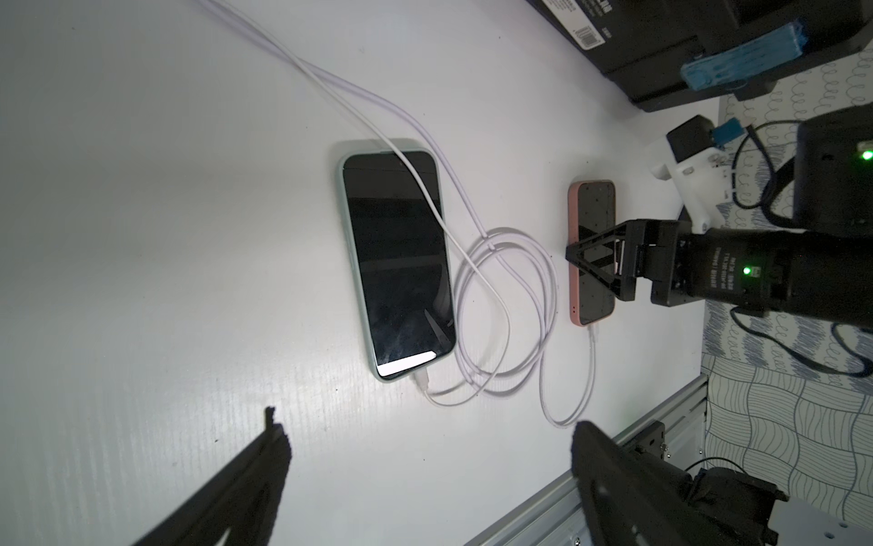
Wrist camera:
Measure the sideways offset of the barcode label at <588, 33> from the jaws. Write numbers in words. fourteen centimetres right
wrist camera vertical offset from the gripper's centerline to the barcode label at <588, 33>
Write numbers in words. fourteen centimetres up
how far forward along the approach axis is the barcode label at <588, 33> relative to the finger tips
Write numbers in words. twenty-seven centimetres
